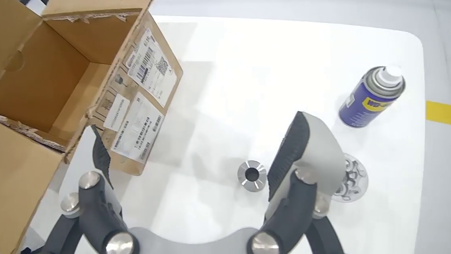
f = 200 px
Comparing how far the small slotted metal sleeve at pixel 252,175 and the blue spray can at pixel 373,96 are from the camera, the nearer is the blue spray can.
